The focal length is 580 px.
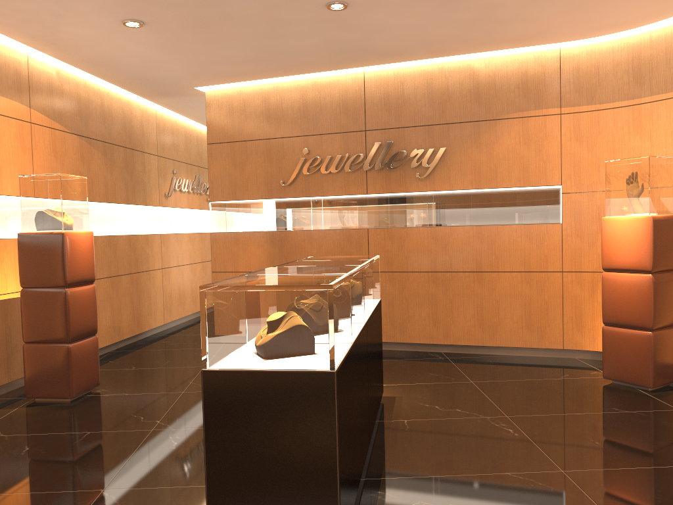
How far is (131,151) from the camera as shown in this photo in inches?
308

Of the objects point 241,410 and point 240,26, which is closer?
point 241,410

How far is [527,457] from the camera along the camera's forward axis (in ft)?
11.9

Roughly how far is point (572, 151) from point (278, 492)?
16.3ft

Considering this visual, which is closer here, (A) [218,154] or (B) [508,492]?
(B) [508,492]

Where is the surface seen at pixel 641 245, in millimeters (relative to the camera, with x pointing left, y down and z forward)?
(-2576, -58, 4929)

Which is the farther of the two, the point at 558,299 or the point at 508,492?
the point at 558,299

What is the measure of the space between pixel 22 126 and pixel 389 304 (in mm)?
4287

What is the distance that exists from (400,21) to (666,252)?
307 centimetres

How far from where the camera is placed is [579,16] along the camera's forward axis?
17.2ft

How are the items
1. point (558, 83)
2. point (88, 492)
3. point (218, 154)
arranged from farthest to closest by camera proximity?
point (218, 154) > point (558, 83) > point (88, 492)

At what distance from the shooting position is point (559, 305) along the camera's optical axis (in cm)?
623

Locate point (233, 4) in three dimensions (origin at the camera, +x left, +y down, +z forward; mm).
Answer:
(840, -2025, 4757)

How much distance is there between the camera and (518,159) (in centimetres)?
630

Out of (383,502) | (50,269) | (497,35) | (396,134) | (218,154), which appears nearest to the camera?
(383,502)

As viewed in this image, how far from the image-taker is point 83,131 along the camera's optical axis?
6715mm

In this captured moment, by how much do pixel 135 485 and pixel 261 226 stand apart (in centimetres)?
433

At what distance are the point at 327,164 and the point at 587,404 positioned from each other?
389 cm

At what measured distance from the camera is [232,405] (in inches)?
101

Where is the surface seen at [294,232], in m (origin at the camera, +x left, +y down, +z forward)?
(0.52, -0.25, 7.22)

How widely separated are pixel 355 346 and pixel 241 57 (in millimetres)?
4178

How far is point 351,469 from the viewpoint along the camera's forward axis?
288 centimetres

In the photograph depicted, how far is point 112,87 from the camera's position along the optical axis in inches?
290
